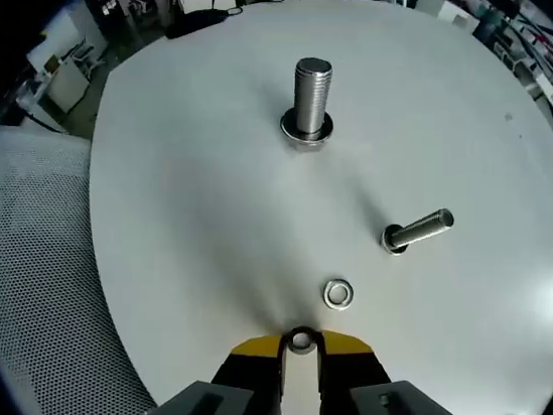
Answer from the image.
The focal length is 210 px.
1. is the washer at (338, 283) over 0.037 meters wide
No.
